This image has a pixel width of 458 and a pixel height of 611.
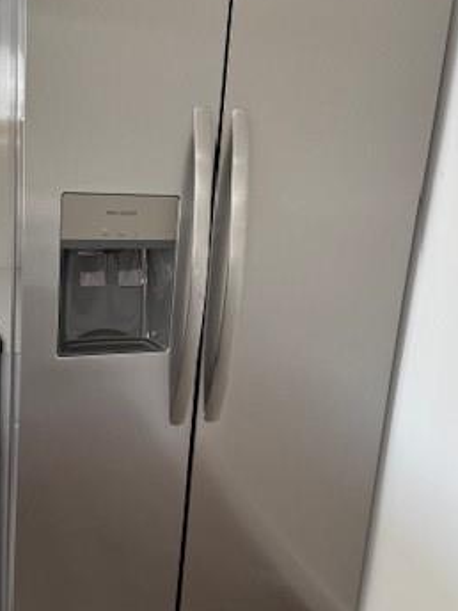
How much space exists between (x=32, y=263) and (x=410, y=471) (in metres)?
1.05

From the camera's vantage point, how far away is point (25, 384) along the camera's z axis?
1.75 m

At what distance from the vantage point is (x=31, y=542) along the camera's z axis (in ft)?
6.10

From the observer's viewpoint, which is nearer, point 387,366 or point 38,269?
point 38,269

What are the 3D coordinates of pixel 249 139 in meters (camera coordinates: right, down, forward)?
(0.04, -0.34, 1.77)

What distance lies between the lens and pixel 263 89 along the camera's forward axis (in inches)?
69.5

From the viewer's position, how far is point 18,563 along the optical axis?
6.11ft

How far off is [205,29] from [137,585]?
49.0 inches

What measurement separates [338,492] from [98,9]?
4.17 feet

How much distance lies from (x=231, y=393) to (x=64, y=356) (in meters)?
0.40

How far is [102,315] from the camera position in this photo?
1822mm

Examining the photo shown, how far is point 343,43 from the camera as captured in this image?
181 centimetres

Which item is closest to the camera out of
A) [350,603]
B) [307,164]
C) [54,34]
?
[54,34]

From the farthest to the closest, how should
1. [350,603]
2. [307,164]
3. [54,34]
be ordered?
[350,603] → [307,164] → [54,34]

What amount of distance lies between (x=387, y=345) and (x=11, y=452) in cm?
92

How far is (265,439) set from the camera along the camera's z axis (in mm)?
2014

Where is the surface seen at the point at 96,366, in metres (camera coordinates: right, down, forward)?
(-0.28, 0.13, 1.80)

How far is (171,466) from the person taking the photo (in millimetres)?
1937

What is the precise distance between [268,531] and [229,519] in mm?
125

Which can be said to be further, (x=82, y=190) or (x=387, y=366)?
(x=387, y=366)

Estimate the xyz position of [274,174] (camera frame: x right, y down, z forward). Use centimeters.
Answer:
(9, -27, 183)

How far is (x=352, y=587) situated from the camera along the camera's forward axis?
229cm

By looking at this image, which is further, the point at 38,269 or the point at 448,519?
the point at 448,519
